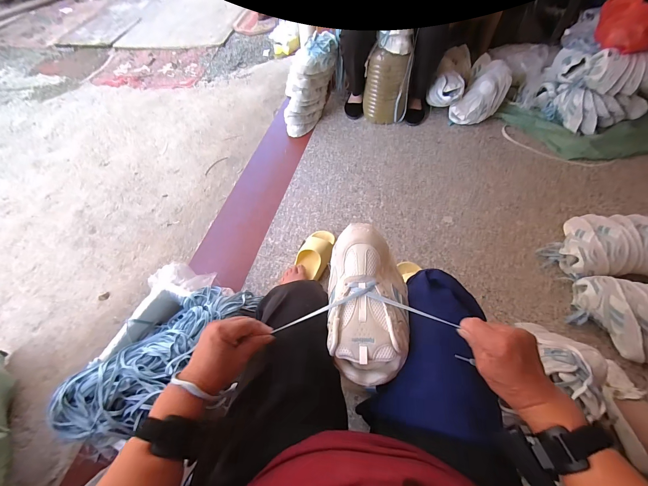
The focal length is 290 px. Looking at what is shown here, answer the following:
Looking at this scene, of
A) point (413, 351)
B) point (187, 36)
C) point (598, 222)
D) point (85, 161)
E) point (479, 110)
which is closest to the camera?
point (413, 351)

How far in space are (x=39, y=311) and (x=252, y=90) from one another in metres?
1.353

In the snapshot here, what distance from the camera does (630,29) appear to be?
0.984m

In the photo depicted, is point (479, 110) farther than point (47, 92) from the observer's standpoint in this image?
No

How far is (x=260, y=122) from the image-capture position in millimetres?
1389

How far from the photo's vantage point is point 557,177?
114.3 centimetres

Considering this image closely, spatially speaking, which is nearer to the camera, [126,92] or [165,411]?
[165,411]

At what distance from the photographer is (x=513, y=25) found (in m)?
1.519

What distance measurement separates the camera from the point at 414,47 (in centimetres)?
106.4

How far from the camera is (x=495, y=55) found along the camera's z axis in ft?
4.615

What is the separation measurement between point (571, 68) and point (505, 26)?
1.906 ft

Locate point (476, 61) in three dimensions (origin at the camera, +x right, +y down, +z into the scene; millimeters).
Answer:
(703, -835, 1329)

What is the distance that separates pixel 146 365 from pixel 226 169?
845mm

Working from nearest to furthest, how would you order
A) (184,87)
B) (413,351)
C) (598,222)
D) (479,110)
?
(413,351)
(598,222)
(479,110)
(184,87)

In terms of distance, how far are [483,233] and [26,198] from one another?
192.9cm

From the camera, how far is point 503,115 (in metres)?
1.333

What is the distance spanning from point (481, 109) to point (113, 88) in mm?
2041

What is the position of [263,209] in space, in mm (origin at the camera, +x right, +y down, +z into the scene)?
(-232, -127, 1097)

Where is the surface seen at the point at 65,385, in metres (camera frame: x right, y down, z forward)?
(-0.557, 0.307, 0.620)

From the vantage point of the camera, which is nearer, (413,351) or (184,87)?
(413,351)

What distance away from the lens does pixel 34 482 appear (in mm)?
729

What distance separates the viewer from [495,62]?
4.213 ft

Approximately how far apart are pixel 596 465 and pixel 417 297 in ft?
0.840
